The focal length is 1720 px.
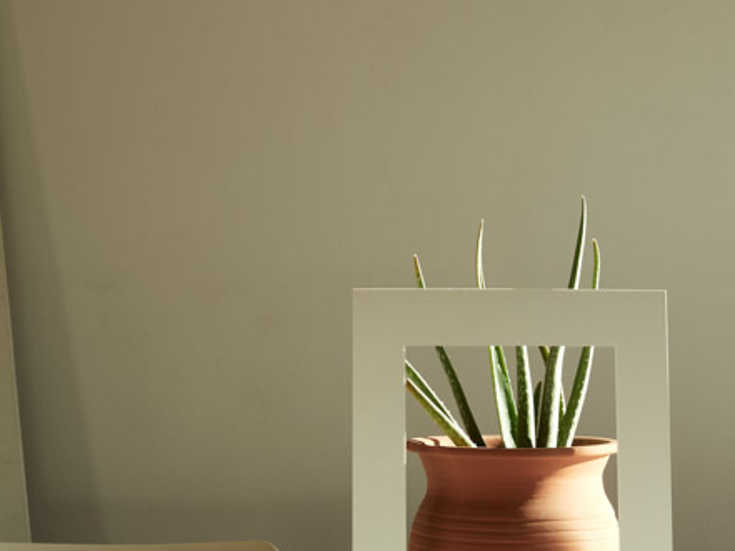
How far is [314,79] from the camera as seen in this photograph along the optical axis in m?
3.21

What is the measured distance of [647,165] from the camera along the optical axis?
10.3ft

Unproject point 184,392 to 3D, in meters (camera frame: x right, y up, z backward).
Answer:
(-0.34, -0.22, -3.24)

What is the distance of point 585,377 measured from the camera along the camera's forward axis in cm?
200

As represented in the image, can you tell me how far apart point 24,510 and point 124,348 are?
35 cm

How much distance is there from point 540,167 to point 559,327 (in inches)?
52.8

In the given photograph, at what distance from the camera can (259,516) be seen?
10.6ft

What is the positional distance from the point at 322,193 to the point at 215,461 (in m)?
0.54

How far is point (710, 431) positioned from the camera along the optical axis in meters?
3.13

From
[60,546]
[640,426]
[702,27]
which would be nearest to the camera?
[640,426]

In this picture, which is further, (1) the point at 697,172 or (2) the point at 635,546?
(1) the point at 697,172

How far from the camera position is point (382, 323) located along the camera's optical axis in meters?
1.86

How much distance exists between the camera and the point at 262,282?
3227 millimetres

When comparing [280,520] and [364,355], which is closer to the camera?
[364,355]

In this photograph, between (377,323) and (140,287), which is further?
(140,287)

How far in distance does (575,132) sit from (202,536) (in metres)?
1.03

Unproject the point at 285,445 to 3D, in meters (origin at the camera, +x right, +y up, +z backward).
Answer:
(-0.15, -0.32, -3.22)

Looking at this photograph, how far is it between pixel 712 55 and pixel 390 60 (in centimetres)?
59

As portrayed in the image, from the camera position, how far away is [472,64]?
317cm

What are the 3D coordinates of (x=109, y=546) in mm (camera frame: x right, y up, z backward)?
(-385, -408, -2616)

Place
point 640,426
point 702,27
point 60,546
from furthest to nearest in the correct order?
point 702,27
point 60,546
point 640,426

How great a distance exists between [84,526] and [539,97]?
117cm

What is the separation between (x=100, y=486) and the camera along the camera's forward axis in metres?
3.26
